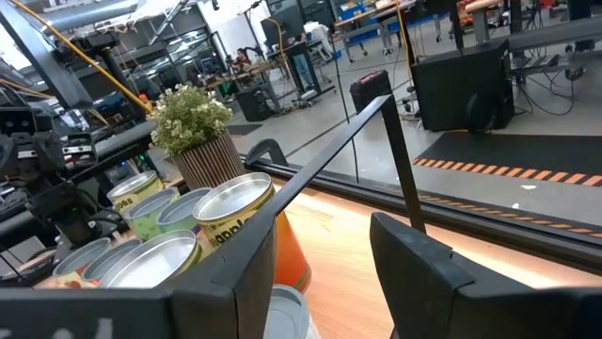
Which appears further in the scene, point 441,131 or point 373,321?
point 441,131

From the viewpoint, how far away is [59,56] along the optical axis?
1.068m

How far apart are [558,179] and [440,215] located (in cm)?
178.2

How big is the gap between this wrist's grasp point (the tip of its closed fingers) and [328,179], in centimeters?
40.4

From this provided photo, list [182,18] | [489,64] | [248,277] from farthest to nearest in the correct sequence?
[182,18], [489,64], [248,277]

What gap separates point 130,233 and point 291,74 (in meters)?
4.896

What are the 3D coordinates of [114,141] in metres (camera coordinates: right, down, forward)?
(-0.623, -0.099, 1.028)

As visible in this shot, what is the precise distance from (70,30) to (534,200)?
6.149 metres

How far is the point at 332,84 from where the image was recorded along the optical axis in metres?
5.315

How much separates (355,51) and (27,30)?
504.1 cm

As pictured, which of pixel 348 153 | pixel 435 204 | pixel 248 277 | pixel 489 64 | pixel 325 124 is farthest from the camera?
pixel 325 124

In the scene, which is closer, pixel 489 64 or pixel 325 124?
pixel 489 64

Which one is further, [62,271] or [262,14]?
[262,14]

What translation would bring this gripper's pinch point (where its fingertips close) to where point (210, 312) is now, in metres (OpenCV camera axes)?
(-0.025, 0.004, -0.061)

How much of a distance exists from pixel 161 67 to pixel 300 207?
5.288 m

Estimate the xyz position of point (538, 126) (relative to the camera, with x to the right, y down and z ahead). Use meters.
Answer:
(1.694, -0.311, 2.118)

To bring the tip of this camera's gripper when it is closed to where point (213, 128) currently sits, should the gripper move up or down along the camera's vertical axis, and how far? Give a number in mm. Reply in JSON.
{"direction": "up", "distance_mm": 105}

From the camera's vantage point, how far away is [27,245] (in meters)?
0.879

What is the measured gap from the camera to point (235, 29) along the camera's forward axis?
5149 millimetres

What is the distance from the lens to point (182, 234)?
0.713 feet

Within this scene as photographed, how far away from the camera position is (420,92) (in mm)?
2483

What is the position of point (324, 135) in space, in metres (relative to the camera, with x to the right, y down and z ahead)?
(0.321, -0.422, 3.603)

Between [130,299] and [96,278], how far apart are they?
35.3 cm

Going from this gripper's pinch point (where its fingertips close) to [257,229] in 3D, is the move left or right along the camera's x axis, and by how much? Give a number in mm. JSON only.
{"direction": "left", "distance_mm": 22}

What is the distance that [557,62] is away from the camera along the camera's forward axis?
2283mm

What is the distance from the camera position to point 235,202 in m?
0.243

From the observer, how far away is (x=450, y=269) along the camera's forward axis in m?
0.065
